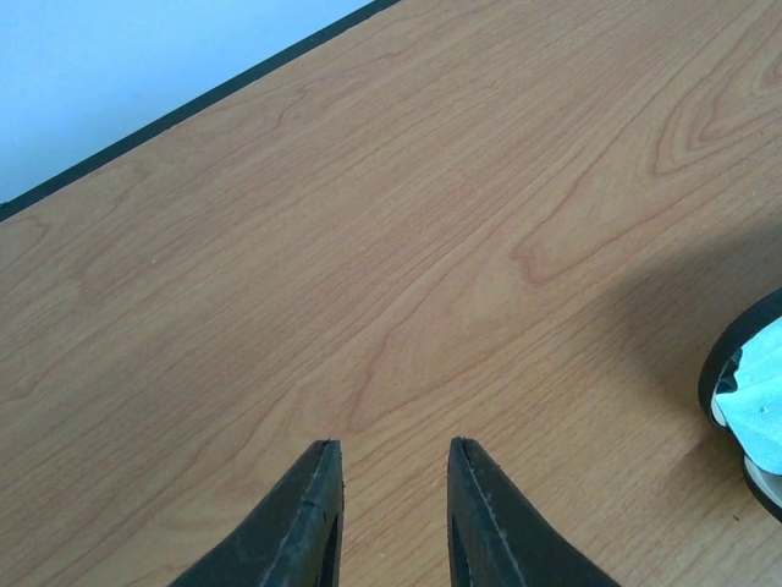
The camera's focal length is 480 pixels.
The pale blue cloth at pixel 764,396 — how far ahead of the fingertips along the approach axis? Use a full sentence.
Depth-wise, along the approach, the pale blue cloth at pixel 764,396 lies in front of the fingers by 7.7 cm.
right of the claw: the pale blue cloth at pixel 764,396? Yes or no?
yes
